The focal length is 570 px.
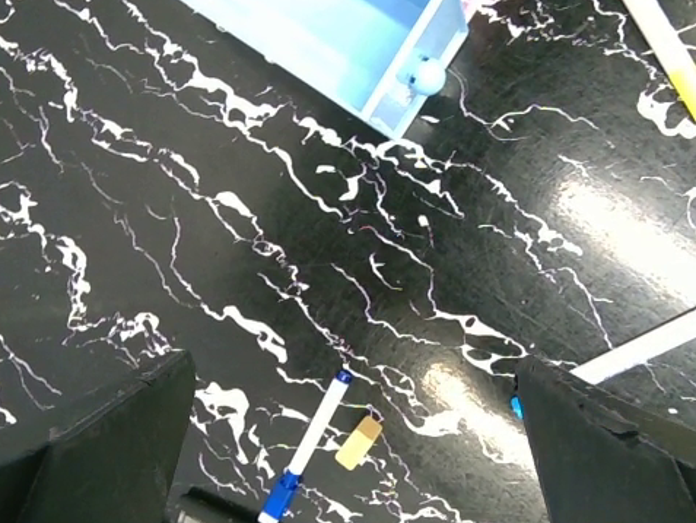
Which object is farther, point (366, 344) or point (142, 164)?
point (142, 164)

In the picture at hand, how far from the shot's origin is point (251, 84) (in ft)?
1.199

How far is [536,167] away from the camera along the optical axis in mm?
324

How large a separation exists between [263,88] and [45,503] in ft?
1.042

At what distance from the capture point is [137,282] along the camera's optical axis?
0.387m

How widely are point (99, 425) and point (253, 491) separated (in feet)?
0.982

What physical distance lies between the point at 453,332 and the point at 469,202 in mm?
77

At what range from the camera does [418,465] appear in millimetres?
341

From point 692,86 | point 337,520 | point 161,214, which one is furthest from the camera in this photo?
point 161,214

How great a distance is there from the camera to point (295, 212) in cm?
35.9

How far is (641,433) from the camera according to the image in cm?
9.0

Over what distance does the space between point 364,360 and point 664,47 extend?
242 mm

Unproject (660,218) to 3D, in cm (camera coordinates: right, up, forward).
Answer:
(17.1, 2.4, 30.8)

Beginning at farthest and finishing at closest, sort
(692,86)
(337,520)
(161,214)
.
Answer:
(161,214) > (337,520) > (692,86)

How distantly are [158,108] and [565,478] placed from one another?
34.9 centimetres

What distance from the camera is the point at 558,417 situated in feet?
0.391

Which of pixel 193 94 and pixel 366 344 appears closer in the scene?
pixel 366 344

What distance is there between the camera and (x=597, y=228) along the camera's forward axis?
31.6 cm

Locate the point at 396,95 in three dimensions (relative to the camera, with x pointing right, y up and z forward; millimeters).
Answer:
(24, 82, 286)

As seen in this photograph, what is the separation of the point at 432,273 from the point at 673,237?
0.438 ft

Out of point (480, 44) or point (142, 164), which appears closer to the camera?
point (480, 44)

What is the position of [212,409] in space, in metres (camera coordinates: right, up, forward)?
(-0.090, -0.098, 0.374)

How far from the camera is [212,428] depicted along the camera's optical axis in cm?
37.4
